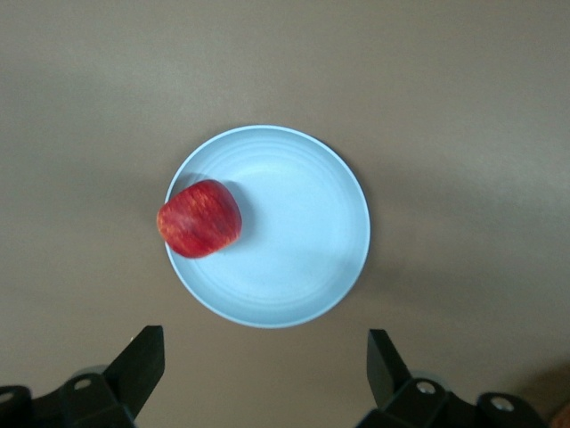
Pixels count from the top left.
### The apple located at (199,218) is how far from the camera? In millimetres, please.
288 millimetres.

### Estimate the distance from the camera to the light blue plate located at (294,259). In millimetres, please.
353 millimetres.

### Estimate how far from the lens point (382,327) is. In millimetres, please.
370 millimetres.

### I'm checking: point (494,65) further than 200 millimetres from the camera?
Yep.

### How much further from the lens than point (153,89) is point (233,391)? In millimetres, please.
69 millimetres.

